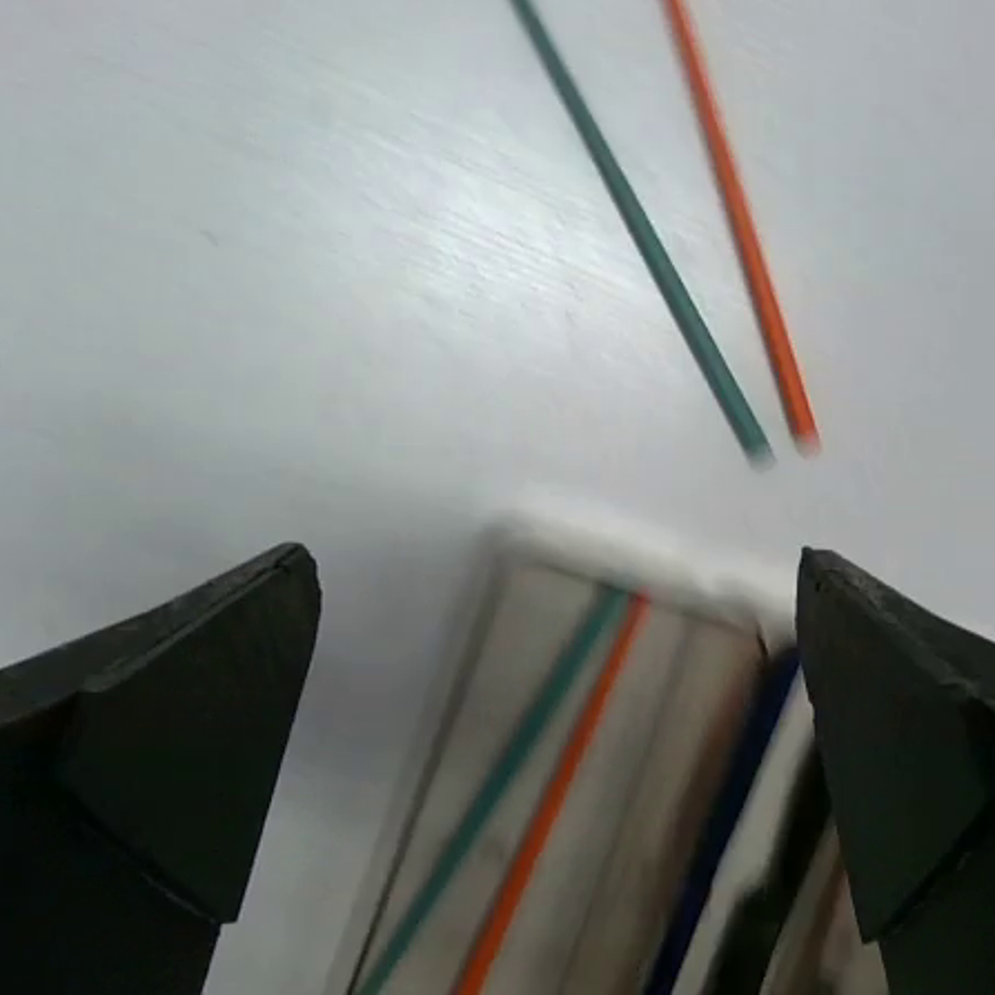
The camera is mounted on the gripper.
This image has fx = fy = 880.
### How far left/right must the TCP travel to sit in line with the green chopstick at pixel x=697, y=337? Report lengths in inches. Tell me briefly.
Close to 1.7 in right.

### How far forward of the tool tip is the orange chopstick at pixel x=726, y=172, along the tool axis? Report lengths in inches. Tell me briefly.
6.9 in along the approach axis.

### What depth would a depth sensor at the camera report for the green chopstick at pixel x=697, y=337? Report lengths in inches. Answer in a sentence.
The green chopstick at pixel x=697, y=337 sits about 11.4 in away.

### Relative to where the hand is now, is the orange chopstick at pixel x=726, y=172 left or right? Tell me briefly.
My answer: right.

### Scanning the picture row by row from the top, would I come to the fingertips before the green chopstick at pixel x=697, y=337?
No.

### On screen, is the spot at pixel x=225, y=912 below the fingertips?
Yes.

